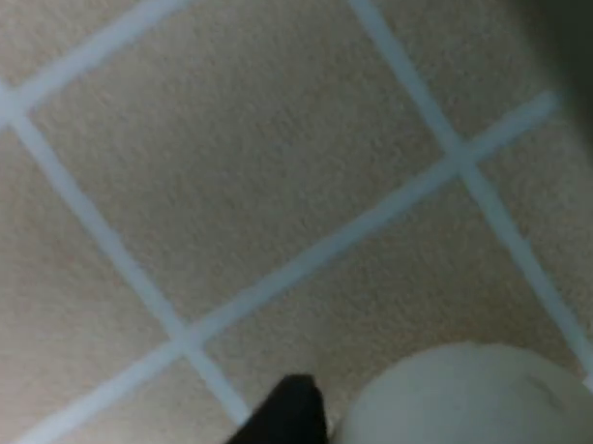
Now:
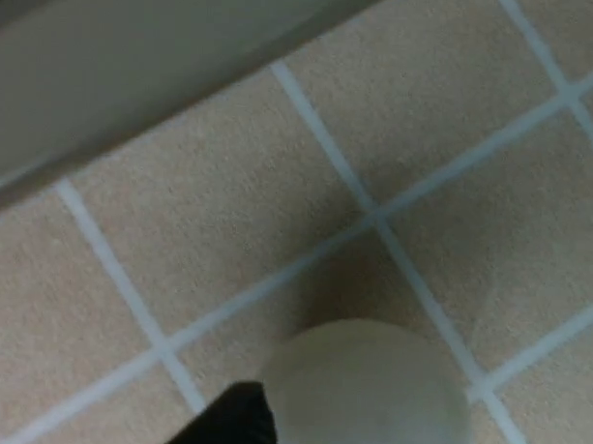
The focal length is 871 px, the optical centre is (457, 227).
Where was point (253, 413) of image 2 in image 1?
on the gripper
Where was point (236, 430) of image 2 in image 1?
on the gripper
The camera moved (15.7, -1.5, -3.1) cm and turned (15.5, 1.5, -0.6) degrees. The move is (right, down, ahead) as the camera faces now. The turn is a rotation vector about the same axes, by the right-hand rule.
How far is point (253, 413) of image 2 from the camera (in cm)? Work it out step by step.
Same point in image 1: it moves with the camera, so can't triangulate
Depth by eye ~ 10.4 cm
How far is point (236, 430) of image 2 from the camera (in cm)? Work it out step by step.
Same point in image 1: it moves with the camera, so can't triangulate
Depth by eye ~ 9.9 cm
